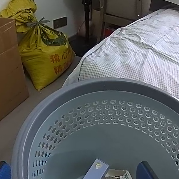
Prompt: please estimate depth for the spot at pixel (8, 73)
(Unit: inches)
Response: 36.3 in.

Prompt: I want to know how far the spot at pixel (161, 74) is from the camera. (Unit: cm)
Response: Its depth is about 50.4 cm.

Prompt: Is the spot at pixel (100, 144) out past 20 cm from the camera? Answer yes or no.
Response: yes

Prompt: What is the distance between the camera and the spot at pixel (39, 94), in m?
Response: The depth is 1.194 m.

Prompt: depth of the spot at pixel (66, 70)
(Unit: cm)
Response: The depth is 138.9 cm.

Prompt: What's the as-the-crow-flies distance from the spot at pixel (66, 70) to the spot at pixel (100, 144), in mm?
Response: Best guess: 1103 mm.

